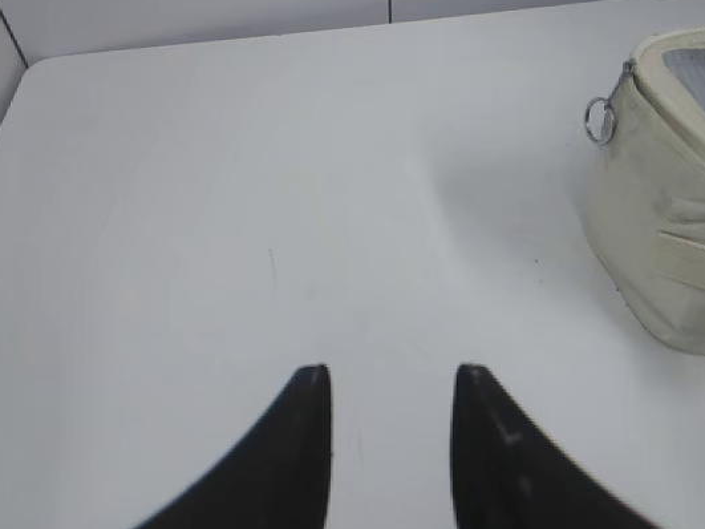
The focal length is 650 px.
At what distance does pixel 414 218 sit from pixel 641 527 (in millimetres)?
430

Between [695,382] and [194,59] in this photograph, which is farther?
[194,59]

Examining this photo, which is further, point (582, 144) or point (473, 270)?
point (582, 144)

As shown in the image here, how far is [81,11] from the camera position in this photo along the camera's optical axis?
67.7 centimetres

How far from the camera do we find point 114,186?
549mm

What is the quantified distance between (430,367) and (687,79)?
0.223m

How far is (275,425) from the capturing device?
0.310 feet

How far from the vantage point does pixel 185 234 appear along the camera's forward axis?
1.657 ft

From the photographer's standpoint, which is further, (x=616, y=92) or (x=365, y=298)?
(x=365, y=298)

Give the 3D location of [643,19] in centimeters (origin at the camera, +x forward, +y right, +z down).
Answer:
(66.5, 30.2, -25.5)

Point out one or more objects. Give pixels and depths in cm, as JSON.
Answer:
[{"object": "bag", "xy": [693, 245], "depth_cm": 33.5}]

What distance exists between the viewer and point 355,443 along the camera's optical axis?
14.95 inches

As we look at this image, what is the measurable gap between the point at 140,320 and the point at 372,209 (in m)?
0.187

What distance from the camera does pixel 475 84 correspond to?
609 mm

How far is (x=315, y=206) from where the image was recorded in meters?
0.514

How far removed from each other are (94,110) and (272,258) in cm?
27.4

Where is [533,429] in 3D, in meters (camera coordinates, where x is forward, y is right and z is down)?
(0.094, 0.026, 0.024)

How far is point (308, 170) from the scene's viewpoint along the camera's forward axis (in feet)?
1.785
